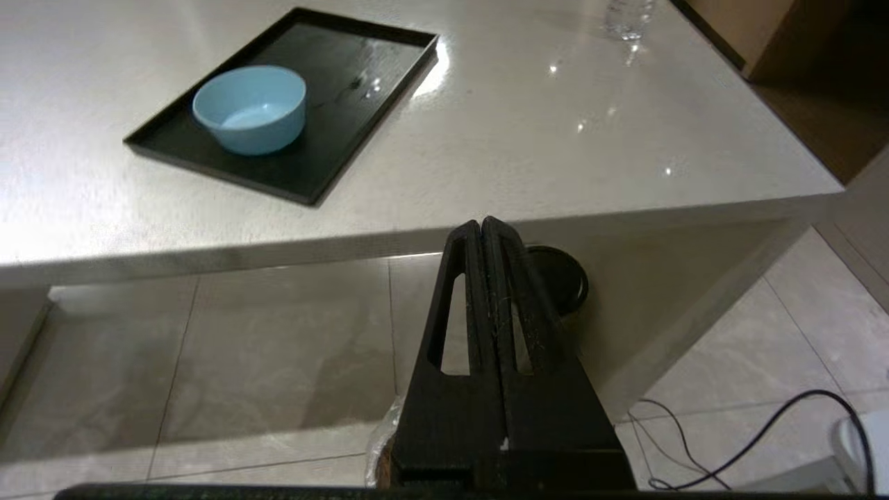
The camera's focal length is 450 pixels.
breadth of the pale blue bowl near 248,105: 12.2 cm
